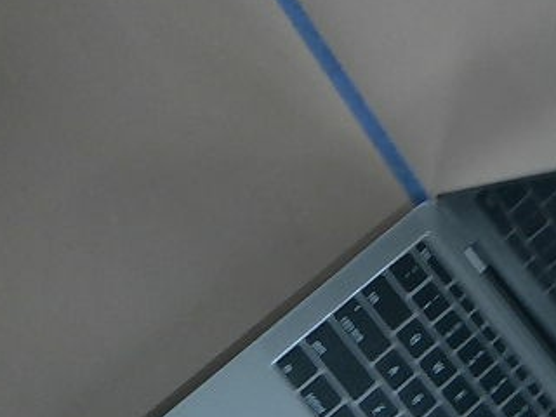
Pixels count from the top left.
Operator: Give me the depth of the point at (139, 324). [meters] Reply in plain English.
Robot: It's roughly 0.418 m from the lens.
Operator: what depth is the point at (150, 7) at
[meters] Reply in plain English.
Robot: Looks like 0.422 m.
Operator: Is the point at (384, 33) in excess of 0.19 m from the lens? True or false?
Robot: True.
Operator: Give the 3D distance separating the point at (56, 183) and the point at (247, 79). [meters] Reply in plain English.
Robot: Looks like 0.108 m.
